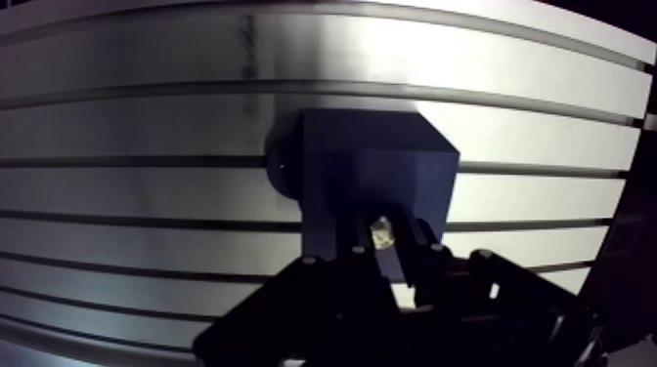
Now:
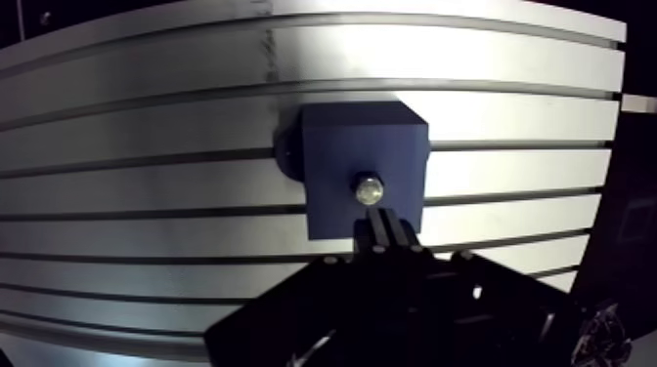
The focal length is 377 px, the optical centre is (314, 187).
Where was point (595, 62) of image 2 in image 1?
[621, 84]
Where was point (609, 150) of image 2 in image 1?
[623, 181]
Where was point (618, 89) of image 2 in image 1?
[641, 116]
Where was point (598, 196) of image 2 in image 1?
[606, 229]
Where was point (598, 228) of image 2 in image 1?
hidden
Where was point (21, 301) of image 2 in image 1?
out of view
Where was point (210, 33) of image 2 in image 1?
[180, 16]
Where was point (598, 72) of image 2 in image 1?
[623, 96]
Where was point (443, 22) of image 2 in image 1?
[460, 22]
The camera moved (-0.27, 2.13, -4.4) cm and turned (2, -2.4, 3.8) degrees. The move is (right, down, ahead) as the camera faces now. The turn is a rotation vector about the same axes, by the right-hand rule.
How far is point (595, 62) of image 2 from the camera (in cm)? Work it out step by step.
Match in image 1: (621, 84)
Lens distortion: too large to triangulate
Depth ~ 25.6 cm
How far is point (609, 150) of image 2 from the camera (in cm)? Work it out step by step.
Match in image 1: (623, 181)
Lens distortion: too large to triangulate
Depth ~ 29.1 cm
